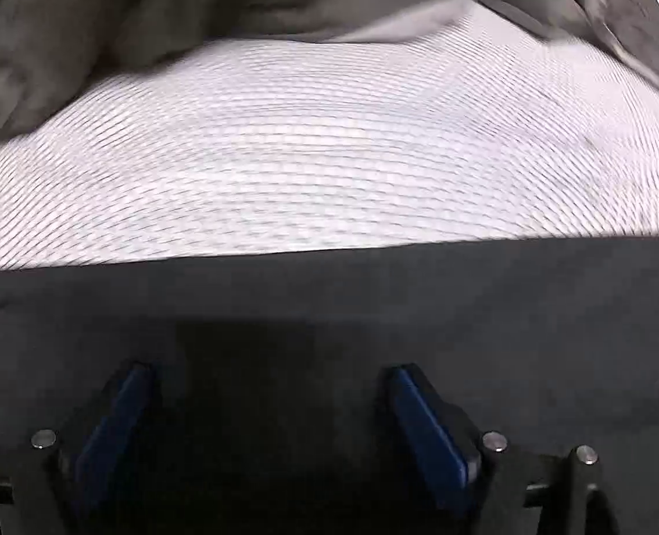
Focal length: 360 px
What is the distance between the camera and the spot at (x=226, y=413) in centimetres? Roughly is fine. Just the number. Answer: 11
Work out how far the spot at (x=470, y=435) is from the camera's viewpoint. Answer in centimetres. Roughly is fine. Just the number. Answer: 8
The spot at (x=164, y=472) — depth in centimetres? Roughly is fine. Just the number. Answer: 10
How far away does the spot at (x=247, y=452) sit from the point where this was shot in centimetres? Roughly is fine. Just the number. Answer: 10
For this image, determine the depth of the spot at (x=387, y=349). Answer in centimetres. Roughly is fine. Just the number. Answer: 12
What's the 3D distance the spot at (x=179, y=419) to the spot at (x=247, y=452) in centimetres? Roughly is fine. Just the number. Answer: 3
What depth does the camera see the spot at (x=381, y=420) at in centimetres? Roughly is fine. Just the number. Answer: 11
